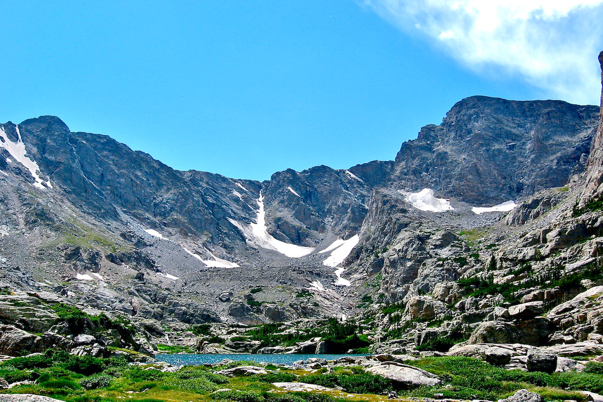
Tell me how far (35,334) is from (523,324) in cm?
6657

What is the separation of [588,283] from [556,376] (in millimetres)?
51338

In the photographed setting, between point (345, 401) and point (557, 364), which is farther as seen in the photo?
point (557, 364)

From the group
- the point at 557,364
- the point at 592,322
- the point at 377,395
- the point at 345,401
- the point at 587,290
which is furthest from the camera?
the point at 587,290

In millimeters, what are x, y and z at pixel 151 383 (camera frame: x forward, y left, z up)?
(26688, 9872, -11976)

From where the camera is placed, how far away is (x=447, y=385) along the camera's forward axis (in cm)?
2777

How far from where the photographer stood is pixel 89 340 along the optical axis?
1971 inches

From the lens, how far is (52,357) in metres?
35.0

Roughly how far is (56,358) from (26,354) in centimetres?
990

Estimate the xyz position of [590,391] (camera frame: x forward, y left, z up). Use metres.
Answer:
(24.45, -17.35, -11.43)

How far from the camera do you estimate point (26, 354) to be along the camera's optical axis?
138 feet

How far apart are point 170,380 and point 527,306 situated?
187ft

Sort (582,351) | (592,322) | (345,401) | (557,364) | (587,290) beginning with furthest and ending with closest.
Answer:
(587,290) → (592,322) → (582,351) → (557,364) → (345,401)

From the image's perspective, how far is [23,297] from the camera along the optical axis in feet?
211

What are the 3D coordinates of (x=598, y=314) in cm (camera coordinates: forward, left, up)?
(5244, -3826, -1463)

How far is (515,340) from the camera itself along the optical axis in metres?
59.4

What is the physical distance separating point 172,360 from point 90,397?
6331 centimetres

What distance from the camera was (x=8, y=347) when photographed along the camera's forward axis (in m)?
42.7

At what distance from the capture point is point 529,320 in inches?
2419

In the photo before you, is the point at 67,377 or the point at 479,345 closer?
the point at 67,377

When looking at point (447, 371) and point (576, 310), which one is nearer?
point (447, 371)

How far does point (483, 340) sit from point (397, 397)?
4024cm

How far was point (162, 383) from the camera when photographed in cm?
2794
